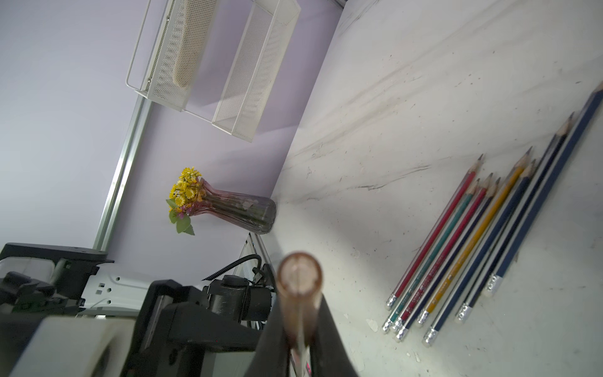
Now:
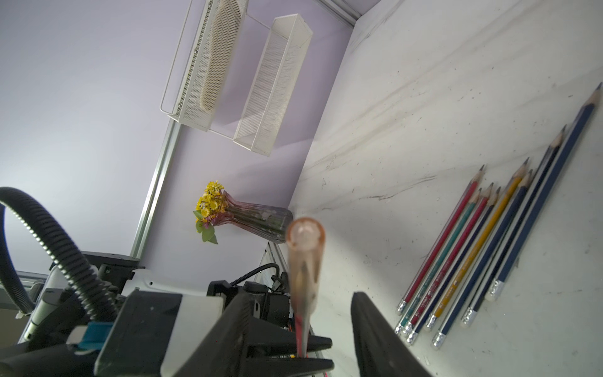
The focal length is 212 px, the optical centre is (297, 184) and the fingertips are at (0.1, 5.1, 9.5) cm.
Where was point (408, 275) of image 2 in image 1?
[398, 268]
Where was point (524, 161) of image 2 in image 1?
[527, 150]
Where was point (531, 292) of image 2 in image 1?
[530, 288]
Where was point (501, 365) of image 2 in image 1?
[497, 363]
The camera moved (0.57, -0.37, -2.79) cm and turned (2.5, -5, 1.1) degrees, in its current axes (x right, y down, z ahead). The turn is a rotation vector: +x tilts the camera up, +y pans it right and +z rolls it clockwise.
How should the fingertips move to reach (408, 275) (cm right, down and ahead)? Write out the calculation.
Same point in image 1: (398, 268)
Lens distortion: small
With the camera's turn undone = (398, 268) rotated by (-2.5, 5, -1.1) degrees = (426, 281)
Parallax in x = 426 - 408 = 18 px
Pixels from centre = 426 - 297 = 129 px
Depth = (focal length * move right - pixels from centre * move ahead) / parallax = (212 * 0.57 - 129 * (-2.79)) / 18 = (120.84 - (-359.91)) / 18 = 480.75 / 18 = 26.7 cm
Right of the camera ≈ 14.0 cm
Down from the camera ≈ 10.8 cm
Offset = (right, down, depth) - fingertips = (14.0, 10.8, 26.7) - (0.1, 5.1, 9.5) = (13.9, 5.7, 17.2) cm
Would the fingertips close on that exact spot? no
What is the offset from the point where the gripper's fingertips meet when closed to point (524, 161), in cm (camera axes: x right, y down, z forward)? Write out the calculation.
Same point in image 1: (527, 150)
Lens distortion: small
With the camera's turn undone = (527, 150) rotated by (-2.5, 5, -1.1) degrees = (569, 151)
Parallax in x = 569 - 524 = 45 px
Pixels from centre = 569 - 297 = 272 px
Depth = (focal length * move right - pixels from centre * move ahead) / parallax = (212 * 0.57 - 272 * (-2.79)) / 45 = (120.84 - (-758.88)) / 45 = 879.72 / 45 = 19.5 cm
Right of the camera ≈ 21.0 cm
Down from the camera ≈ -1.9 cm
Offset = (right, down, depth) - fingertips = (21.0, -1.9, 19.5) - (0.1, 5.1, 9.5) = (20.9, -7.0, 10.0) cm
Would the fingertips close on that exact spot? no
